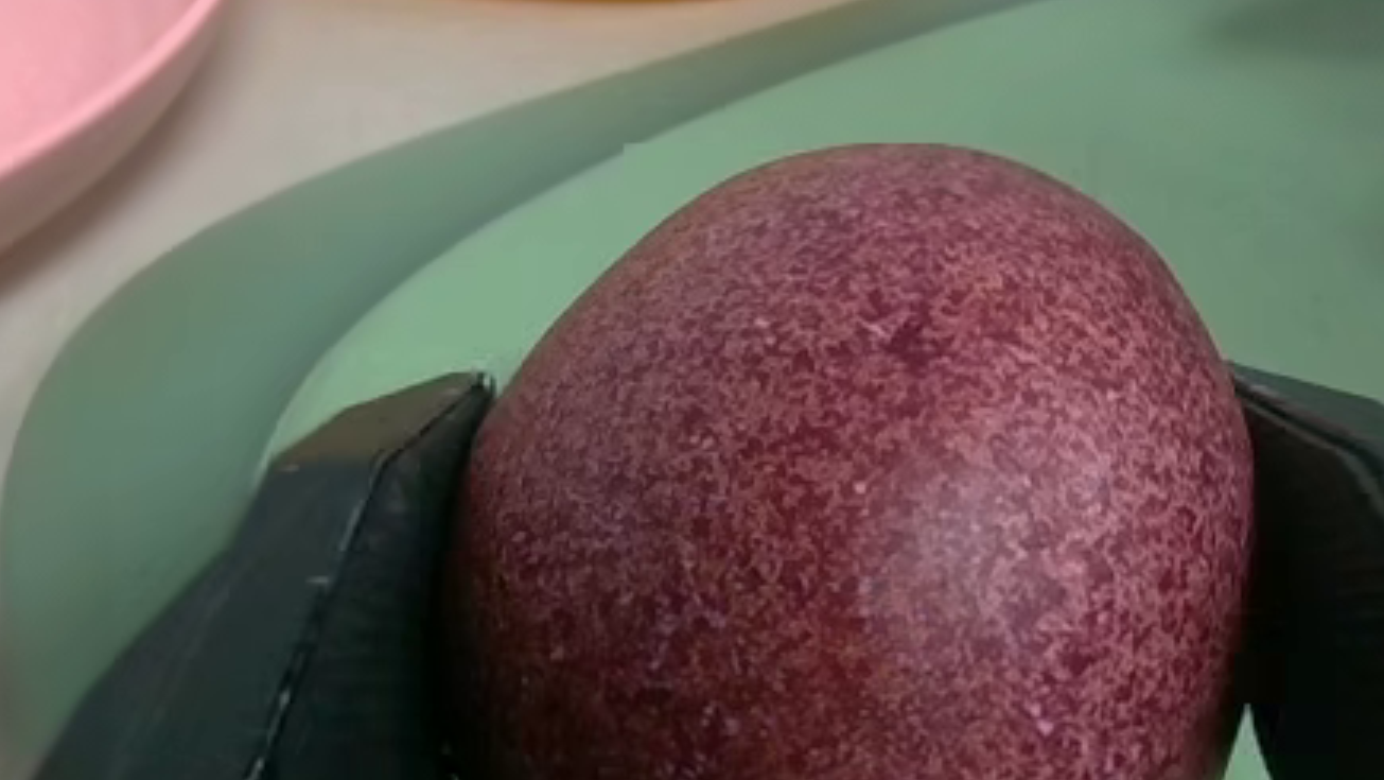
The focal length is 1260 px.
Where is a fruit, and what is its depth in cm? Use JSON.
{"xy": [847, 558], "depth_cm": 6.9}
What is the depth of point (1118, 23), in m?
0.25
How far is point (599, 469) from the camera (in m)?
0.07
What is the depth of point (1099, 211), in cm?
9.3
